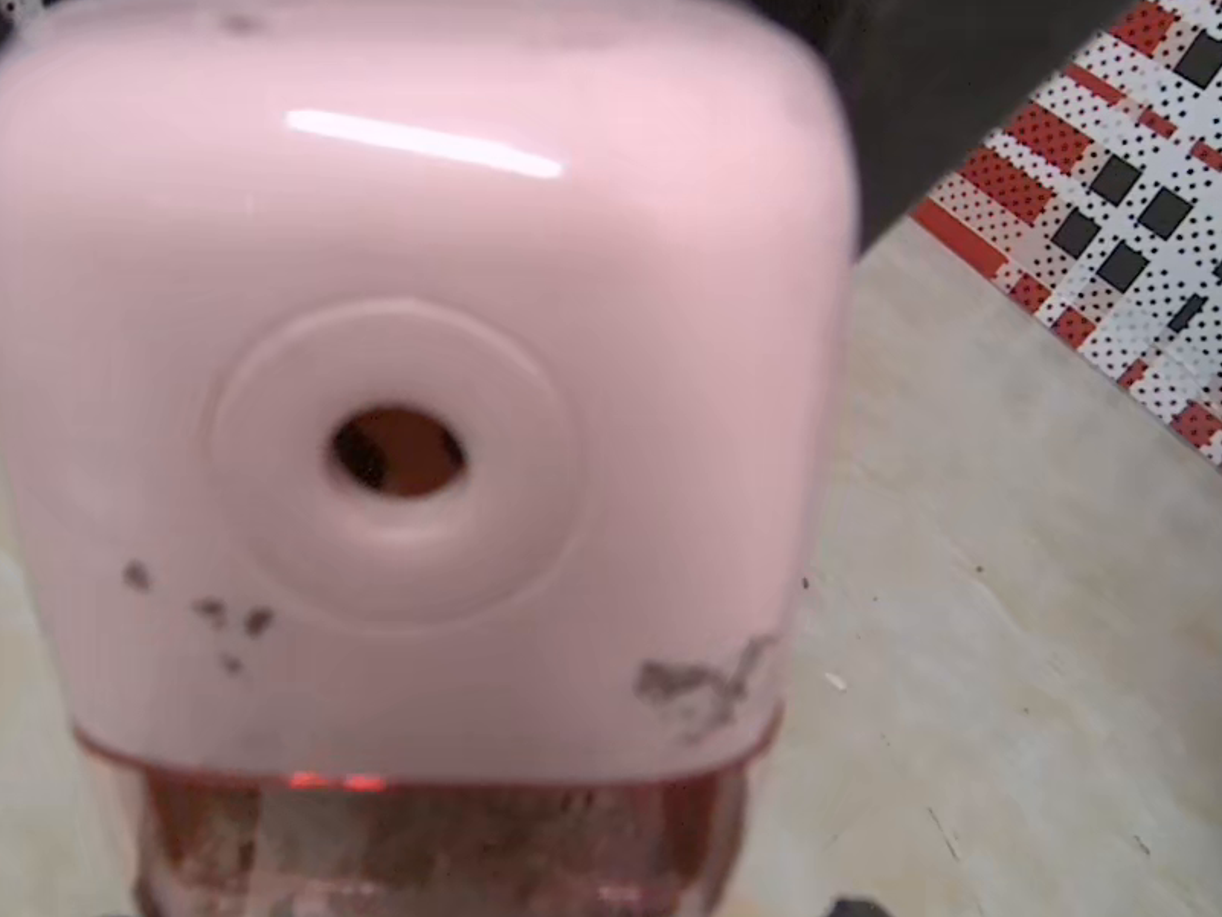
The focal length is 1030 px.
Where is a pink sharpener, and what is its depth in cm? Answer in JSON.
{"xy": [406, 250], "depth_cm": 5.4}
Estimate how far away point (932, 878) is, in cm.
27.9
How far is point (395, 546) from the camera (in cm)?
6.2
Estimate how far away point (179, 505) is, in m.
0.062
